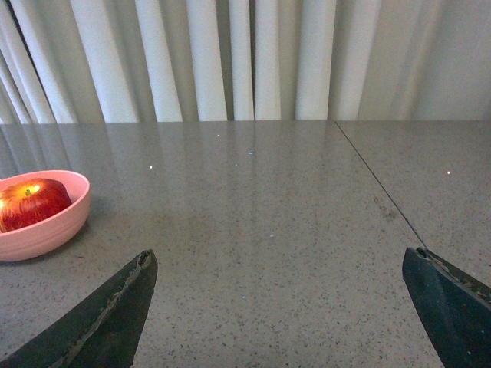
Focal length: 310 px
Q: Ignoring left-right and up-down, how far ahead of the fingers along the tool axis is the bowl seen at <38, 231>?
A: About 15.2 cm along the axis.
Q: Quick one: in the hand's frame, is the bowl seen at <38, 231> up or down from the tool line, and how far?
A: Go 11.1 cm down.
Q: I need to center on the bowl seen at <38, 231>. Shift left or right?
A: The bowl seen at <38, 231>? left.
